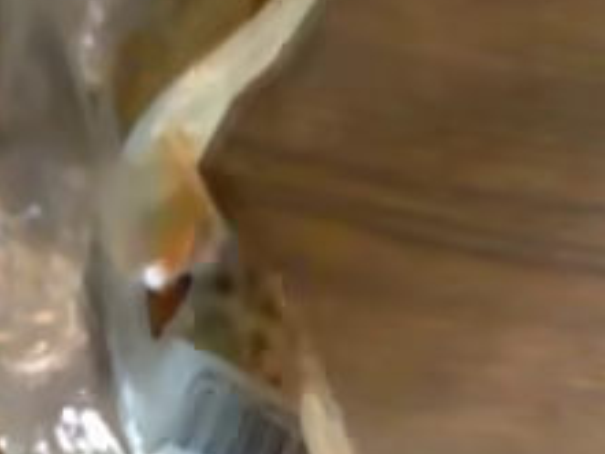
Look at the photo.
Looking at pixel x=401, y=138 and pixel x=228, y=42, what sits nearer the lens is pixel x=228, y=42.
The vector from pixel x=228, y=425 to pixel x=228, y=42 has a length of 60 mm.
Out of pixel x=228, y=425 and pixel x=225, y=124, the one further from the camera is pixel x=225, y=124.
The distance of pixel x=548, y=362 from pixel x=225, y=124 is about 79 mm.
